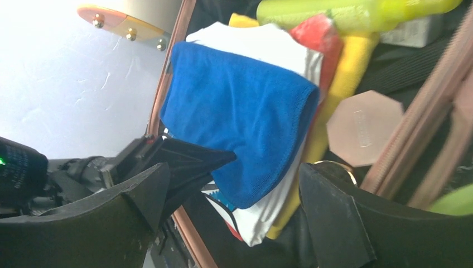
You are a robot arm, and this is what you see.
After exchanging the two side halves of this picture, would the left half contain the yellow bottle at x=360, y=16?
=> yes
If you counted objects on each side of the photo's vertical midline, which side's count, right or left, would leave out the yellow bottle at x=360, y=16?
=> left
